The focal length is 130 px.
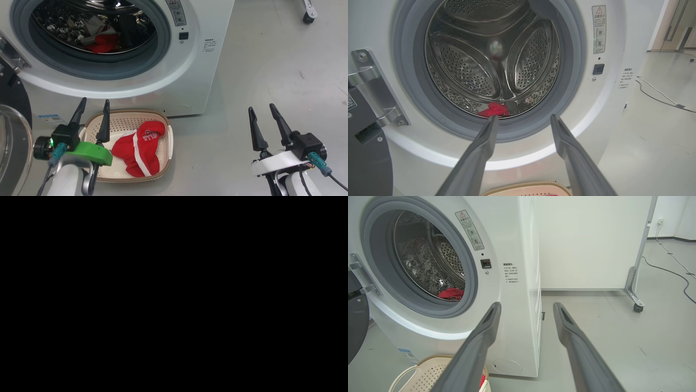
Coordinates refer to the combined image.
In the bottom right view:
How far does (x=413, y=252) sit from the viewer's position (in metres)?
0.51

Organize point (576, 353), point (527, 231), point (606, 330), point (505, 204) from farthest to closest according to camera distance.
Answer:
point (606, 330)
point (527, 231)
point (505, 204)
point (576, 353)

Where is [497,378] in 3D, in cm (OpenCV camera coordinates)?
(-9.3, 29.2, 51.7)

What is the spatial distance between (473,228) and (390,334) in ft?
1.71

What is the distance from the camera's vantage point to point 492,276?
303 mm

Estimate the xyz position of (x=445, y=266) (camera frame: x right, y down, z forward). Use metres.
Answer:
(-0.390, -0.191, 0.681)

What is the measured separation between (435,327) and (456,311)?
4.67 inches

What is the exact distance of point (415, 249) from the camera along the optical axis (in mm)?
519

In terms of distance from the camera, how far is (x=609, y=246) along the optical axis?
28.66 inches

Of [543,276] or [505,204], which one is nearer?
[505,204]

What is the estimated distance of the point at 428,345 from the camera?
465 mm

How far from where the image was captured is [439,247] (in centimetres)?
64.9

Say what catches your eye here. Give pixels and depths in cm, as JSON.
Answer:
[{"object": "castor", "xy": [637, 307], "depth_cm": 73.3}]

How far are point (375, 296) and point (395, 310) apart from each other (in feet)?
0.22

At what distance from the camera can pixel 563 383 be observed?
472 millimetres

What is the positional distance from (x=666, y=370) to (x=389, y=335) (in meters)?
1.04

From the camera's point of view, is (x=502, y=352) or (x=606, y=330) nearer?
(x=502, y=352)

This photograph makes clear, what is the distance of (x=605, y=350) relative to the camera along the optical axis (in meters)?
0.56
